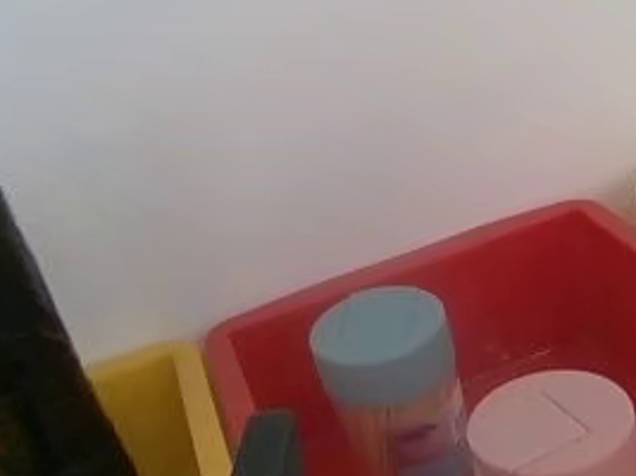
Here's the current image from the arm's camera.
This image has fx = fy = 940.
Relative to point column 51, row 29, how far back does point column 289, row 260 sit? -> 53 mm farther.
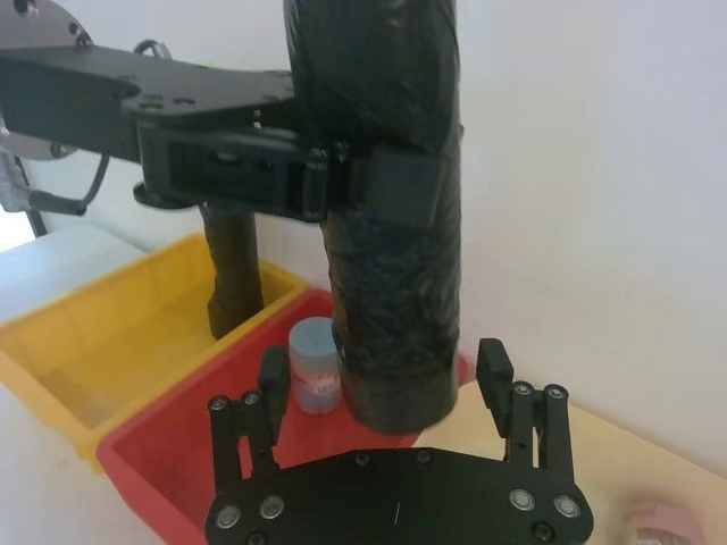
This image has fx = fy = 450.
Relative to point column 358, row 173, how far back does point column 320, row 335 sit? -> 275 mm farther.
